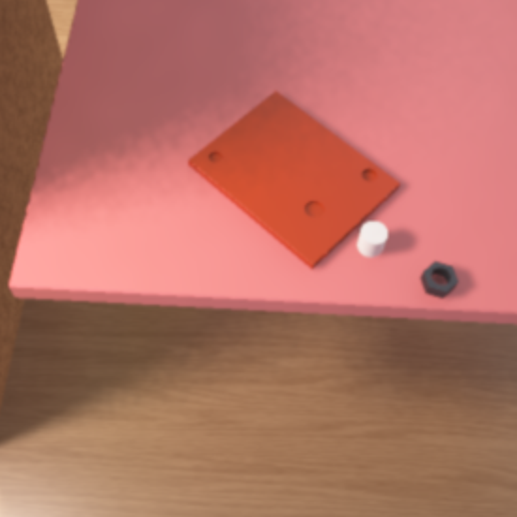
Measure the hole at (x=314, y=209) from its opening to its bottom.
5 mm.
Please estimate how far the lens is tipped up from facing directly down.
28°.
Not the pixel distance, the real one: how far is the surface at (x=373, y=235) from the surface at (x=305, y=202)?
88 mm.
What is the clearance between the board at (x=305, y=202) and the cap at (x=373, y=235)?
11 mm.
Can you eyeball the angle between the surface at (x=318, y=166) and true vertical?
90°.
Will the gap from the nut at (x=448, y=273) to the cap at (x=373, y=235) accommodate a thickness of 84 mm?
Nope.
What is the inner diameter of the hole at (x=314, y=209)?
22 mm.
